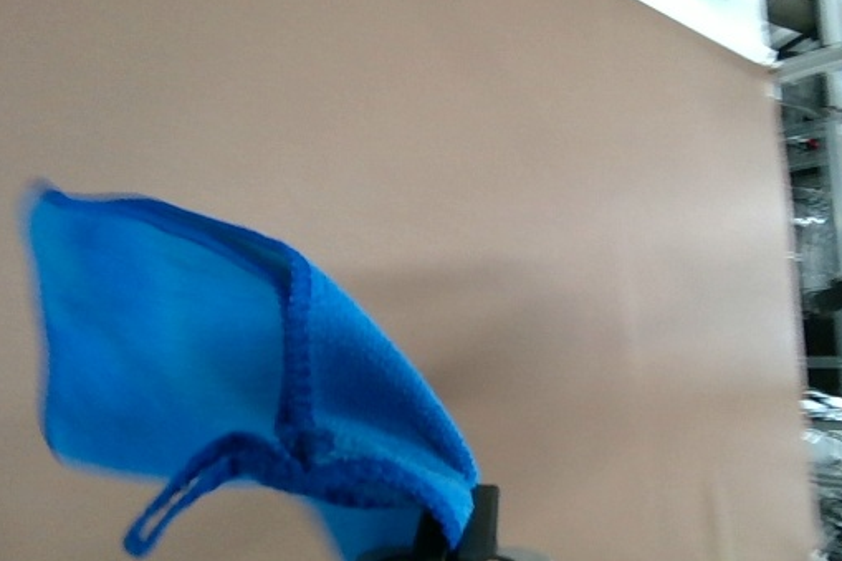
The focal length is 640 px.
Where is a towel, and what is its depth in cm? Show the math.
Pixel: (210, 363)
Endpoints: (47, 370), (426, 382)
Size in the image = sqrt((426 - 47)^2 + (382 - 370)^2) = 379 px
True size: about 12.8 cm
Distance = focal length * true size / size in the image = 640 * 12.8 / 379 = 21.6 cm
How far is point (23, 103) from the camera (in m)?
0.390
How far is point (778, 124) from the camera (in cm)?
150.2
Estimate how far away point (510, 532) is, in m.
0.696
